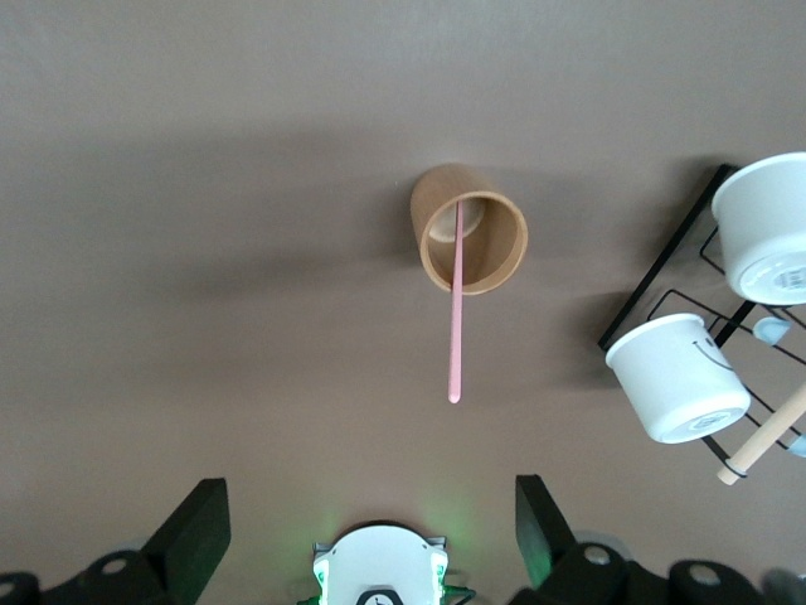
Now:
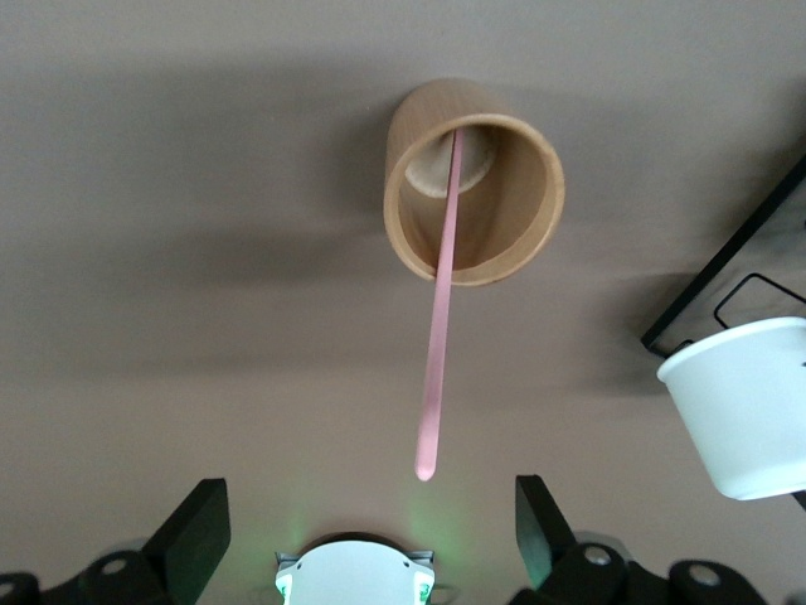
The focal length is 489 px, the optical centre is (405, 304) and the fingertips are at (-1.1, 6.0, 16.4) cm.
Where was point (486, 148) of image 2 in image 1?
[478, 207]
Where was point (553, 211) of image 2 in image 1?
[522, 246]
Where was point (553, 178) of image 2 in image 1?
[520, 227]
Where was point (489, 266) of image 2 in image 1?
[484, 282]
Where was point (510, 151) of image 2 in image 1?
[494, 210]
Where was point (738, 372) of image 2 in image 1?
[656, 350]
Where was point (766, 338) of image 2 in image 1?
[672, 327]
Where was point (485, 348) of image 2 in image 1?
[482, 353]
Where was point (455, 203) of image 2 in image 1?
[460, 244]
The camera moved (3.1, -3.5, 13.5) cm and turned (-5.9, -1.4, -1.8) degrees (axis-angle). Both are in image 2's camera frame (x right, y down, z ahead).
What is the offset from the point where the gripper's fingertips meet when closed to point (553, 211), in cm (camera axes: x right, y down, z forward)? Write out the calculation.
Match in image 1: (522, 246)
Lens distortion: small
With the camera's turn undone = (522, 246) rotated by (5.9, 1.4, 1.8) degrees = (539, 198)
Parallax in x = 539 − 553 = -14 px
Pixels from centre = 539 − 405 = 134 px
Depth = (focal length × move right − pixels from centre × move ahead) ÷ parallax = (489 × 3.1 − 134 × 13.5) ÷ (-14) = (1515.9 − 1809) ÷ (-14) = -293.1 ÷ (-14) = 20.9 cm
Right of the camera = (x − centre x) × depth ÷ focal length = (553 − 405) × 20.9 ÷ 489 = 6.3 cm
Down from the camera = (y − centre y) × depth ÷ focal length = (211 − 304) × 20.9 ÷ 489 = -4.0 cm
Offset = (right, down, depth) − fingertips = (6.3, -4.0, 20.9) − (-1.1, 6.0, 16.4) = (7.4, -10.0, 4.5) cm
If I closed now, would that point be between the fingertips? no
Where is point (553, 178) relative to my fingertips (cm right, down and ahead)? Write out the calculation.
Match in image 1: (520, 227)
Lens distortion: small
With the camera's turn undone = (520, 227) rotated by (5.9, 1.4, 1.8) degrees = (539, 178)
Parallax in x = 539 − 553 = -14 px
Pixels from centre = 539 − 405 = 134 px
Depth = (focal length × move right − pixels from centre × move ahead) ÷ parallax = (489 × 3.1 − 134 × 13.5) ÷ (-14) = (1515.9 − 1809) ÷ (-14) = -293.1 ÷ (-14) = 20.9 cm
Right of the camera = (x − centre x) × depth ÷ focal length = (553 − 405) × 20.9 ÷ 489 = 6.3 cm
Down from the camera = (y − centre y) × depth ÷ focal length = (178 − 304) × 20.9 ÷ 489 = -5.4 cm
Offset = (right, down, depth) − fingertips = (6.3, -5.4, 20.9) − (-1.1, 6.0, 16.4) = (7.4, -11.4, 4.5) cm
If I closed now, would that point be between the fingertips? no
